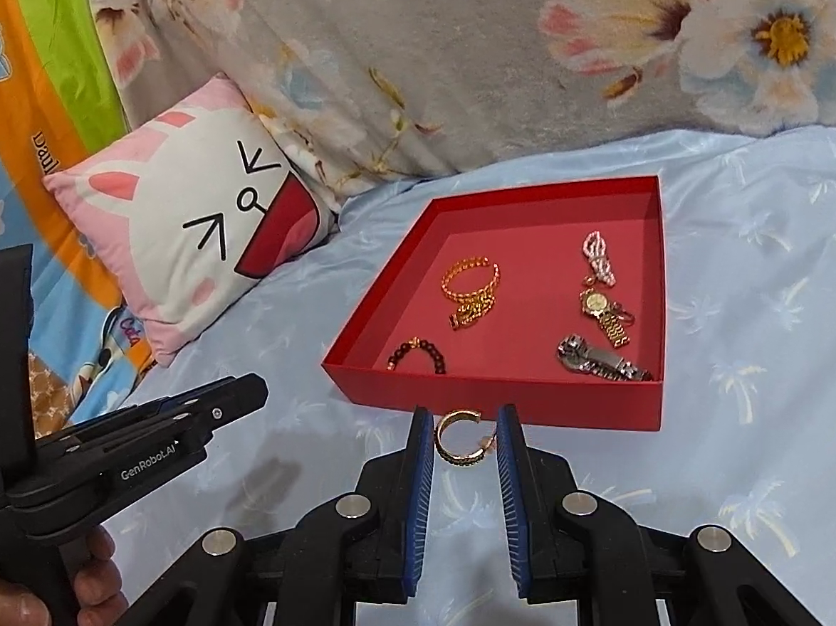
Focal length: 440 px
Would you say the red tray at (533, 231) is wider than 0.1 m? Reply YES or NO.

YES.

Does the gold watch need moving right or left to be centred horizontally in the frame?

Left.

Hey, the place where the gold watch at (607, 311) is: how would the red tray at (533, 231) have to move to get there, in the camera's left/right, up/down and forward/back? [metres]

0.039 m right, 0.084 m down, 0.121 m back.

